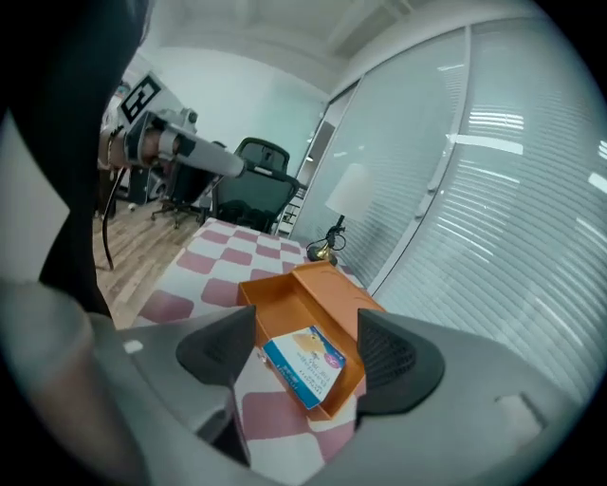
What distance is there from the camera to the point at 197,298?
0.22 m

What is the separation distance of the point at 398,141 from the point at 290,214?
2466 millimetres

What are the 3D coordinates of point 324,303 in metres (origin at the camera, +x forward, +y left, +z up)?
(0.262, -0.038, -0.124)

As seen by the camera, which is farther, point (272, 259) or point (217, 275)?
point (272, 259)

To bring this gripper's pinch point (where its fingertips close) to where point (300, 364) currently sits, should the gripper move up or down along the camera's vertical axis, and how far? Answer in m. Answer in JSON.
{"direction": "down", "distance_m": 0.094}

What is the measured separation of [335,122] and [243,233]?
2.30m

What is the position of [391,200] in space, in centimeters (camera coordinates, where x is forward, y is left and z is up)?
(51.7, -34.8, 15.7)

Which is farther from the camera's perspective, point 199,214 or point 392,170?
point 199,214

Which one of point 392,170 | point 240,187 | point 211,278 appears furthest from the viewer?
point 240,187

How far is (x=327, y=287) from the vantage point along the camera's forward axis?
12.34 inches

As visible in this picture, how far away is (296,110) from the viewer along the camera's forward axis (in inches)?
66.83

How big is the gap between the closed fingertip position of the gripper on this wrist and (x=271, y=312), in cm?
19.5

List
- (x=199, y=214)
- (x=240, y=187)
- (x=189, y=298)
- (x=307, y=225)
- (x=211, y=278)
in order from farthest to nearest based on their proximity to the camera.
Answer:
(x=199, y=214) > (x=307, y=225) > (x=240, y=187) > (x=211, y=278) > (x=189, y=298)

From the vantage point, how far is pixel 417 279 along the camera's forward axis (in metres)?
0.35

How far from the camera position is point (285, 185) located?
2.721ft

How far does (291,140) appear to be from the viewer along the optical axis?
1891mm

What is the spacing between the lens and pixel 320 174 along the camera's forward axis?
1229 mm

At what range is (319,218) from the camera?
1.05 m

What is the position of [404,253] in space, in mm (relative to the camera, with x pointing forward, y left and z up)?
(413, -326, -48)

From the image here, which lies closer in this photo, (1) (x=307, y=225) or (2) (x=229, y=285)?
(2) (x=229, y=285)

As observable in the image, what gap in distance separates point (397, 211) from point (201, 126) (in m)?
2.58

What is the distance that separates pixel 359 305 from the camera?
0.29 metres

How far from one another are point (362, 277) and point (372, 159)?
23.54 inches

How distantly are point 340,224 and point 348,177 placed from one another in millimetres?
169

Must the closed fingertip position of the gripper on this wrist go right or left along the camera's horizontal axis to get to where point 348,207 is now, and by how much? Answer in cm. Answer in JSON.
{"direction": "right", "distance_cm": 14.4}

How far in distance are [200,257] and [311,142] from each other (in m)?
2.27

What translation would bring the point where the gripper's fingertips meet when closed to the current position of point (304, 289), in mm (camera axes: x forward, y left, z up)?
(199, -6, -59)
